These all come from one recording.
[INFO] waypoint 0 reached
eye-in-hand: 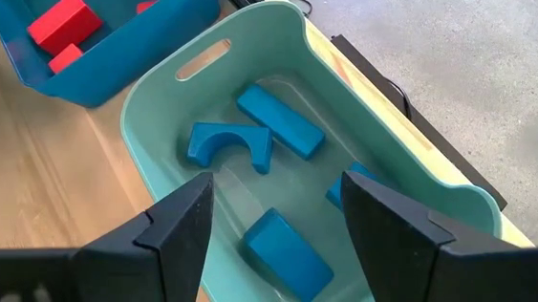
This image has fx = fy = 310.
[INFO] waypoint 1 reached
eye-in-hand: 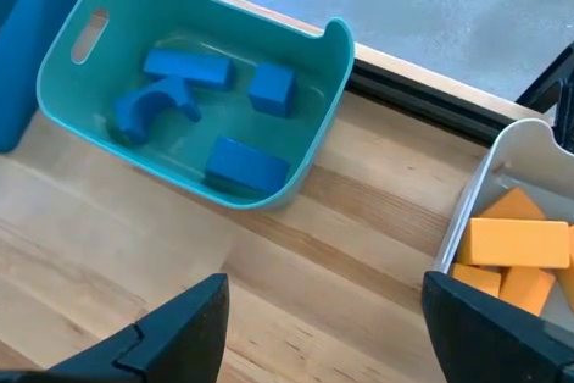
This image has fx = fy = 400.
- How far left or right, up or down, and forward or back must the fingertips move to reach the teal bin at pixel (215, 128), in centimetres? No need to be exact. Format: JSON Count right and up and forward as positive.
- {"right_cm": -8, "up_cm": 1, "forward_cm": 25}
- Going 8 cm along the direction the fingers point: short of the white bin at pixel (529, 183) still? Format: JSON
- {"value": true}
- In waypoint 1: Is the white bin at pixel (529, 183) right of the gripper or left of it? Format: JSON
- {"value": "right"}
